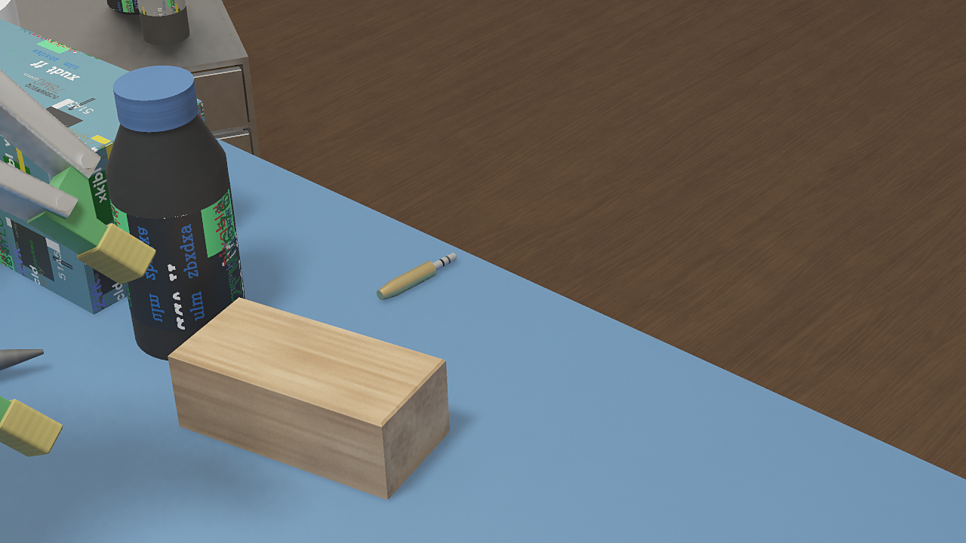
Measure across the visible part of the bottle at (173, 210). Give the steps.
Physical size: about 4.5 cm
Endpoints: (114, 220), (231, 201)
Size in the image = sqrt((231 - 114)^2 + (220 - 201)^2) = 119 px
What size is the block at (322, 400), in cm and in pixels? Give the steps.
Physical size: about 10.4 cm
Endpoints: (170, 354), (443, 438)
Size in the image = sqrt((443 - 170)^2 + (438 - 354)^2) = 286 px
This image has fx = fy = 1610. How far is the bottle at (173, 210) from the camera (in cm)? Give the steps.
Distance = focal length * physical size / size in the image = 1610 * 4.5 / 119 = 60.9 cm
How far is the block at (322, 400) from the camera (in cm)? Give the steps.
Distance = focal length * physical size / size in the image = 1610 * 10.4 / 286 = 58.5 cm
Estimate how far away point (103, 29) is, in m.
2.109
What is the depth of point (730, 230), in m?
2.514
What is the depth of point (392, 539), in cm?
54.9
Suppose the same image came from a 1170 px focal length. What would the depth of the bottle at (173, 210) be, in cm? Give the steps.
Distance = focal length * physical size / size in the image = 1170 * 4.5 / 119 = 44.2 cm
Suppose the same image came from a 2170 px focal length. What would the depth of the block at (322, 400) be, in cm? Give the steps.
Distance = focal length * physical size / size in the image = 2170 * 10.4 / 286 = 78.9 cm
